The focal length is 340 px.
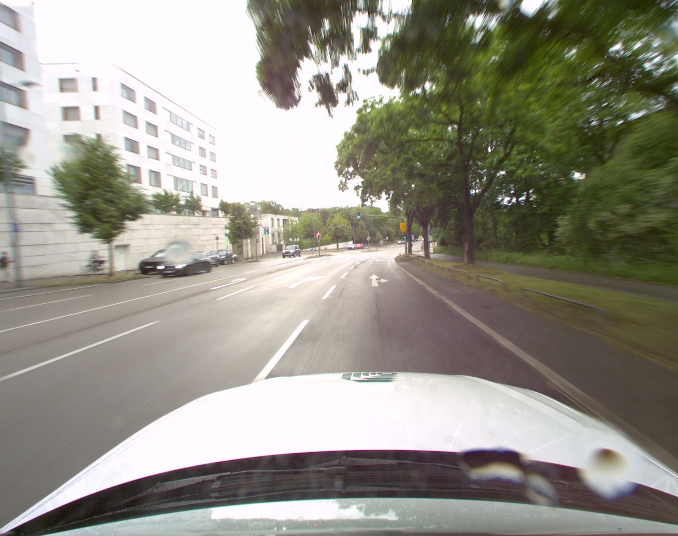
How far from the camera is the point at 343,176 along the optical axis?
28.0 m

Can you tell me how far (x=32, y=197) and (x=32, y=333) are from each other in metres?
21.7

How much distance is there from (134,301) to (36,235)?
59.8ft

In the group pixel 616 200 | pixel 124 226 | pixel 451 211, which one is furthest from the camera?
pixel 451 211

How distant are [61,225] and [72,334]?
2379cm

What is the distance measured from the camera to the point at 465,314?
7.10m

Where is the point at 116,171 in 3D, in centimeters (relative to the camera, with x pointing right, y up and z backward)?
(-1323, 579, -2117)

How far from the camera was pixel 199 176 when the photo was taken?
181ft

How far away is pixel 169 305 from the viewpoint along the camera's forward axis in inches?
399

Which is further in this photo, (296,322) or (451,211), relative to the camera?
(451,211)

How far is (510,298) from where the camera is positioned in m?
8.19

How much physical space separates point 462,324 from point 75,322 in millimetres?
8496

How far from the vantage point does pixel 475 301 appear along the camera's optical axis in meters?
8.46

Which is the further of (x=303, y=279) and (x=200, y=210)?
(x=200, y=210)

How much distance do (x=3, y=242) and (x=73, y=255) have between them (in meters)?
4.81

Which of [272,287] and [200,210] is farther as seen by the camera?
[200,210]

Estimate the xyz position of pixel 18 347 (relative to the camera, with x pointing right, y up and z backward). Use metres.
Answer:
(-5.40, -1.30, -6.35)

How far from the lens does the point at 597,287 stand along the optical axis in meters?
9.09

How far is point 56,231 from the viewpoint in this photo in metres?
25.2

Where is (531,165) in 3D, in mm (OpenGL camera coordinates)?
(12645, 6588, -20845)

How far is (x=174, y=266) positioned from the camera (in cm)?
2218

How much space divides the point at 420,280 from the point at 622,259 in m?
8.03

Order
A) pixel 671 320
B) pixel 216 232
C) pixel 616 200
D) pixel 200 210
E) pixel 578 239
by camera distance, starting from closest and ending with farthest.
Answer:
pixel 671 320
pixel 616 200
pixel 578 239
pixel 200 210
pixel 216 232
